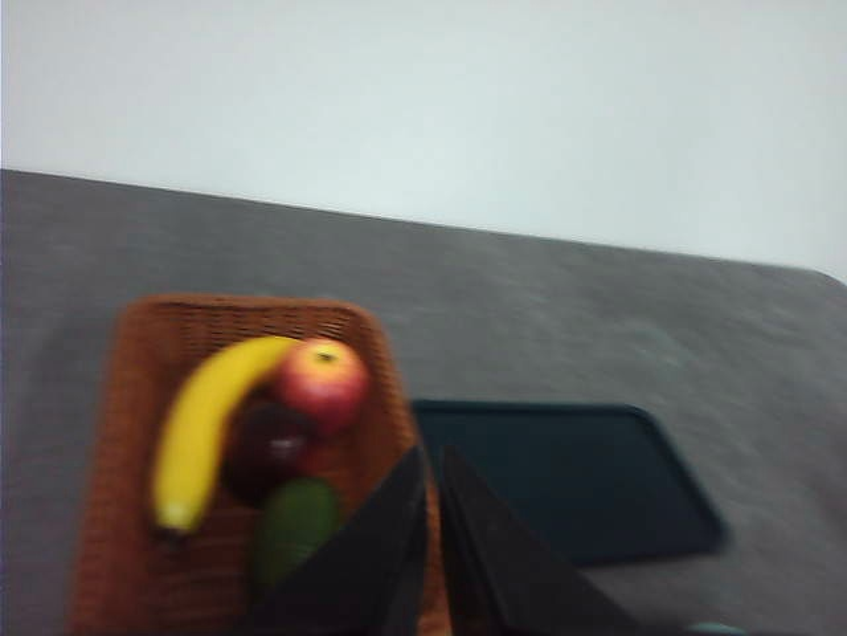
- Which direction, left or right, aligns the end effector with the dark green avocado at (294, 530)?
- Left.
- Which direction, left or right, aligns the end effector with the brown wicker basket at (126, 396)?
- Left.
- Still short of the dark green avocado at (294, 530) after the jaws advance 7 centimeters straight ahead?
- Yes.
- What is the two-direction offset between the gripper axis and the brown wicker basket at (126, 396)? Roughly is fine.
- 0.20 meters left, 0.11 meters down.
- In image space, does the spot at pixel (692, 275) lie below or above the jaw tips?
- Above.
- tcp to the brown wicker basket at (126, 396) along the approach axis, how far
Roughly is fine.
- 0.24 meters.
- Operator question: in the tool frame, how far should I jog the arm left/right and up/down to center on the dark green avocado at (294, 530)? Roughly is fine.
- 0.08 meters left, 0.16 meters down.
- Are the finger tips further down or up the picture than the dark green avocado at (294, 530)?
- Up.
